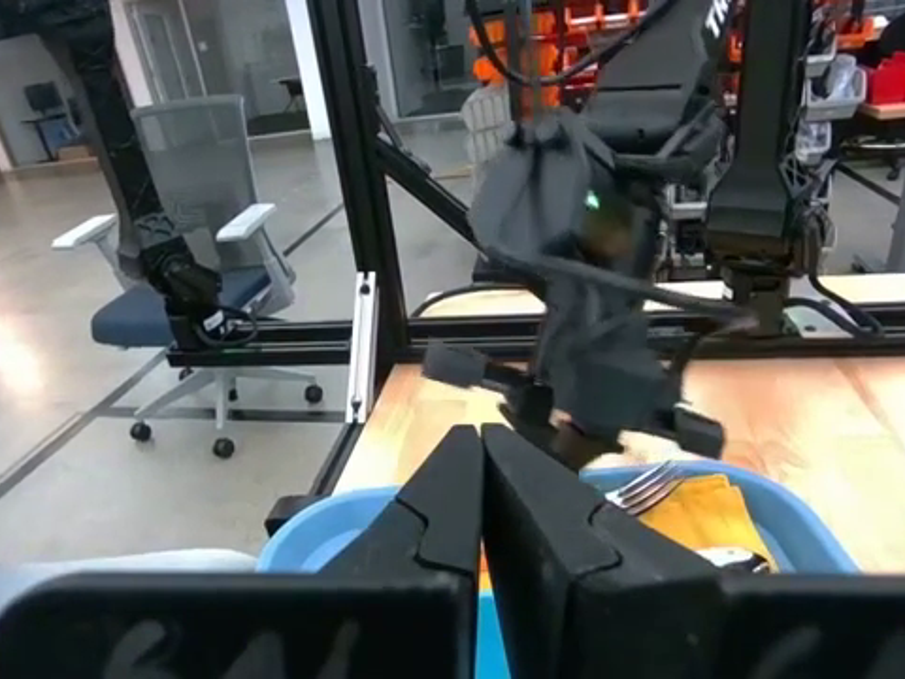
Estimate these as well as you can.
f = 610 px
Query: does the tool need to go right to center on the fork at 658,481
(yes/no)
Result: Yes
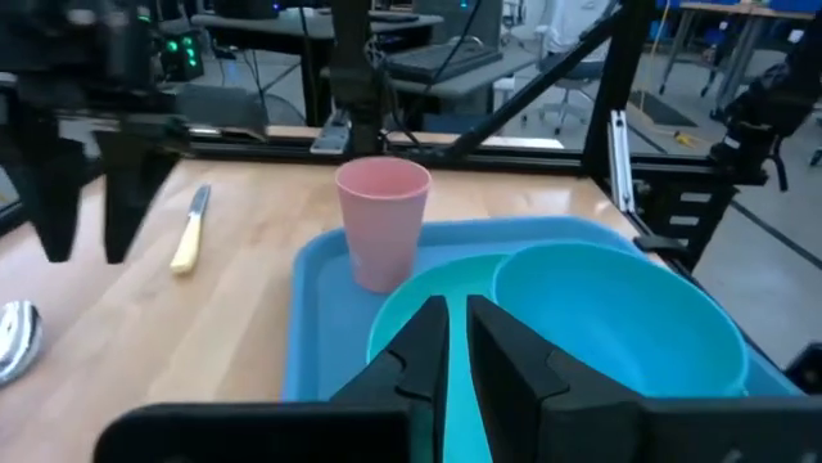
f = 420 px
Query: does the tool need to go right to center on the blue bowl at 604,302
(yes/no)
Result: Yes
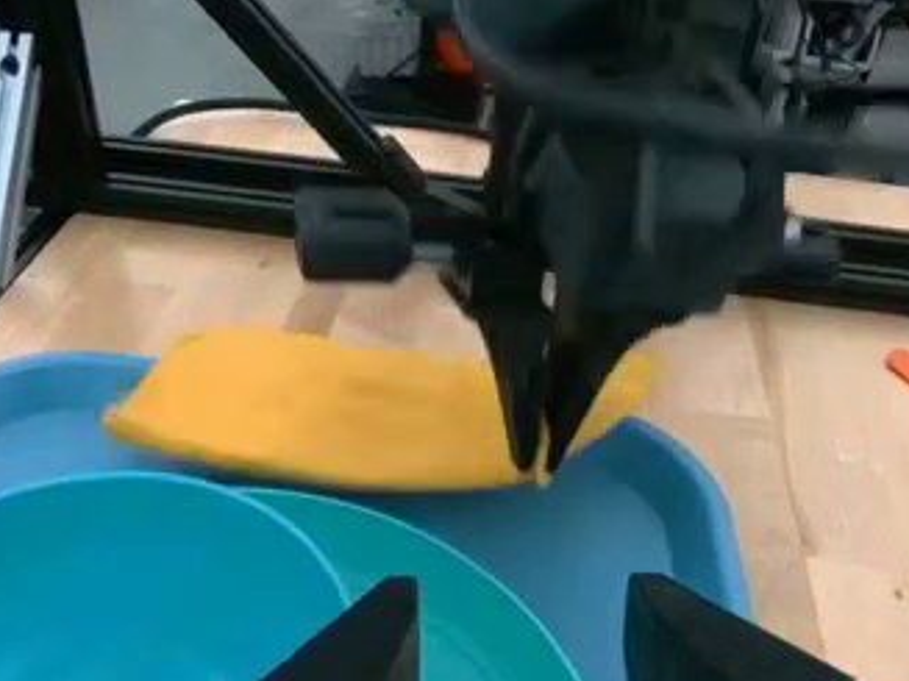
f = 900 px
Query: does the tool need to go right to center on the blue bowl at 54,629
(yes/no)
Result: No
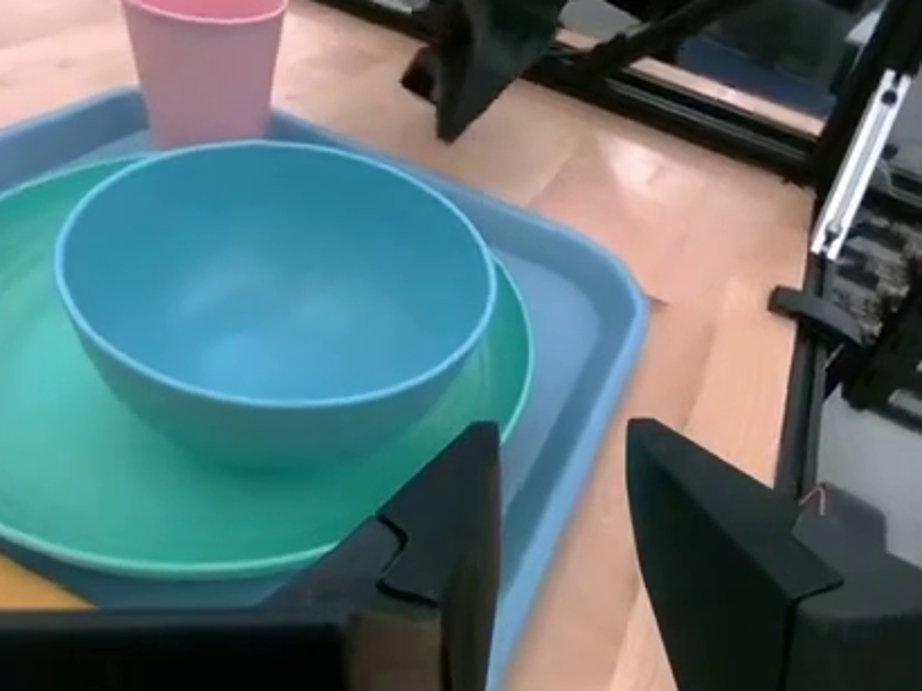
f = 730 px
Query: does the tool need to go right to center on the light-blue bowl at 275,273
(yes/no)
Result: No
